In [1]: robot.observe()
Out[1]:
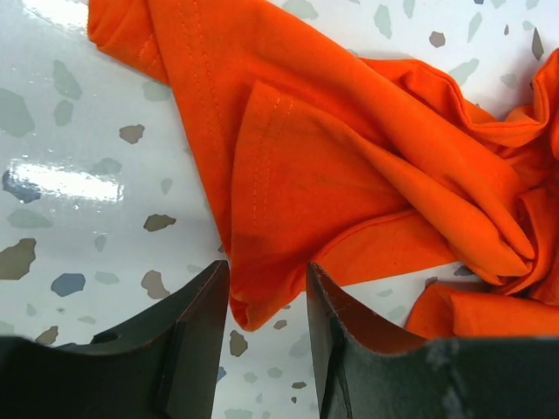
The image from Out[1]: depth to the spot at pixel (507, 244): 19 centimetres
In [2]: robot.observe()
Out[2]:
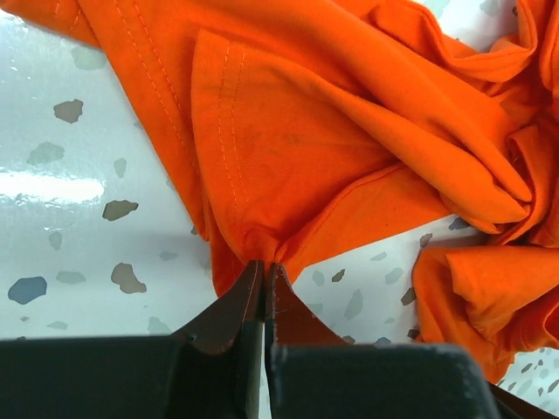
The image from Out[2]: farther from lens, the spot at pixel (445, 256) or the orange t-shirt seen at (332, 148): The spot at pixel (445, 256)
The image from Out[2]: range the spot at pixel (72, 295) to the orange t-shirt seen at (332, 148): 14 centimetres
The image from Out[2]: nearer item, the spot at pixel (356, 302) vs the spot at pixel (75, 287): The spot at pixel (75, 287)
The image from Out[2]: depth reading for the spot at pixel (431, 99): 15 centimetres
